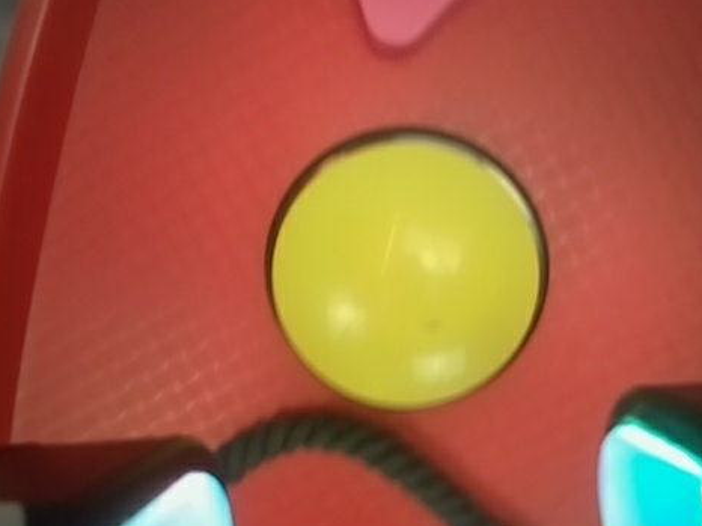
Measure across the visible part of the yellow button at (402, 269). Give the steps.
Physical span ≈ 7.2 cm
Edges: (268, 269), (546, 269)
Span in the image = 546 - 268 = 278 px
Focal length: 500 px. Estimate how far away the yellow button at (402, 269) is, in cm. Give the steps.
Depth = focal length · physical span / span in the image = 500 · 7.2 / 278 = 12.9 cm
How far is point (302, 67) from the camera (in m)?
0.152
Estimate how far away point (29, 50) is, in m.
0.136
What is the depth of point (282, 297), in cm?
13.0
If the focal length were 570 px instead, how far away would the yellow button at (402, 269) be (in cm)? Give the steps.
Depth = focal length · physical span / span in the image = 570 · 7.2 / 278 = 14.8 cm
